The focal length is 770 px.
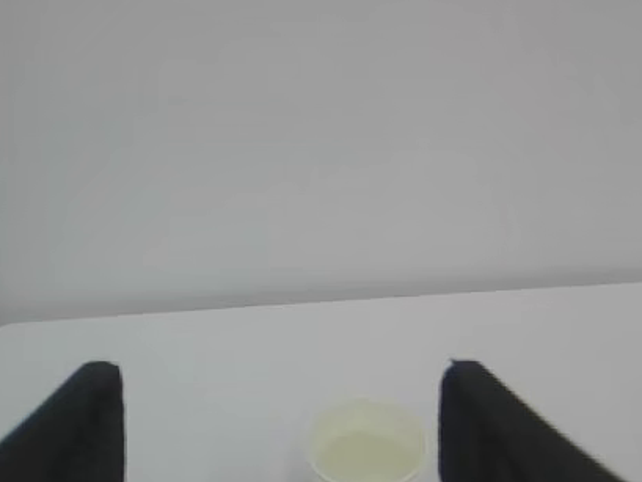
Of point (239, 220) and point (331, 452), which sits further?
point (239, 220)

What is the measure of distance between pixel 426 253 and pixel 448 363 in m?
0.122

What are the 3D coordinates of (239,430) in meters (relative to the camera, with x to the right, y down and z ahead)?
(-0.060, 0.139, 0.569)

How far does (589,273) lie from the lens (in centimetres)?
73.6

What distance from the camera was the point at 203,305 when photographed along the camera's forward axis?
2.403ft

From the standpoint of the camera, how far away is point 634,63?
617 millimetres

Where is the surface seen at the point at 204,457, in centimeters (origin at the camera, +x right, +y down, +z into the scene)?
(-8.2, 15.3, 54.7)

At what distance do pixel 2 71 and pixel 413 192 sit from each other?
1.154ft

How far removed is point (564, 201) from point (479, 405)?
2.027 feet

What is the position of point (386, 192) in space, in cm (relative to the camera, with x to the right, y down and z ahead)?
(5.7, -4.2, 67.1)

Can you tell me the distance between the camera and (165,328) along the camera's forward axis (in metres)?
0.682

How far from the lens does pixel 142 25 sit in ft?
1.887

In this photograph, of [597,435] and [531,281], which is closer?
[597,435]

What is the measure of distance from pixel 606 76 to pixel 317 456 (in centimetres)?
37.9

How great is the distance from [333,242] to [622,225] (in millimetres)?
254

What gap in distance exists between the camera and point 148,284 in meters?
0.715

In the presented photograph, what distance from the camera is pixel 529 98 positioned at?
2.061ft

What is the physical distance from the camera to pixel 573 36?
1.972ft

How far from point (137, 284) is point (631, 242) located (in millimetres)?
451

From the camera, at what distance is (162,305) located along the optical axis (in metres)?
0.730
